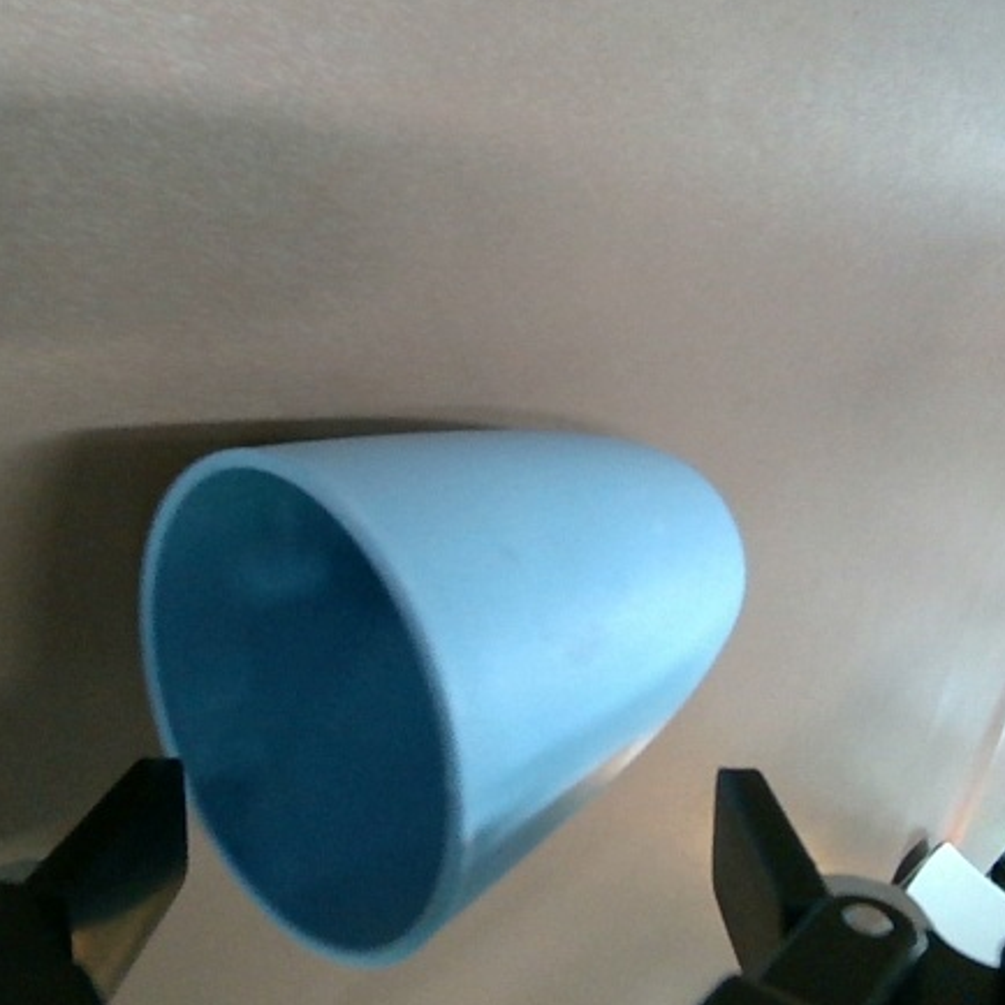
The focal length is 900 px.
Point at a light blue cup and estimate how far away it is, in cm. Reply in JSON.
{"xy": [457, 628], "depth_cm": 11.8}
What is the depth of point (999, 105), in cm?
33.8
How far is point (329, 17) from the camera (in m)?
0.144
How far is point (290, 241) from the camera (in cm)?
15.3
